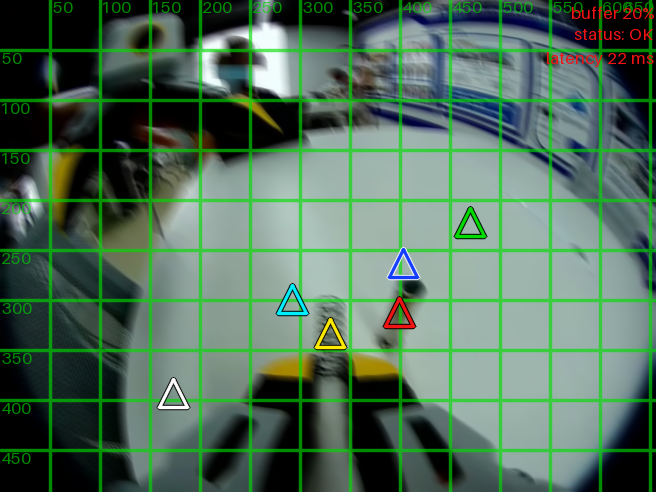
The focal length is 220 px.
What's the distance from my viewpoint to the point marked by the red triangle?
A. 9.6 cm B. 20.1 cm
A. 9.6 cm

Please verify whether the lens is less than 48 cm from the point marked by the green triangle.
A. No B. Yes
B. Yes

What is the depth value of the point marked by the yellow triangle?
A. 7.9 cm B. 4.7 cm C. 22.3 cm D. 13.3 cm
D. 13.3 cm

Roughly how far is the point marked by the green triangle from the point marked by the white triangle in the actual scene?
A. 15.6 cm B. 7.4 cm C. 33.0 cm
C. 33.0 cm

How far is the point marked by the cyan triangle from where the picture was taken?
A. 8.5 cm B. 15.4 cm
B. 15.4 cm

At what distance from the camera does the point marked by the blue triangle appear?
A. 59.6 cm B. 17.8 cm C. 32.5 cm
B. 17.8 cm

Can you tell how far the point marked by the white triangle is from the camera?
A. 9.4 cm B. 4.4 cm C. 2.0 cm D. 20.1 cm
A. 9.4 cm

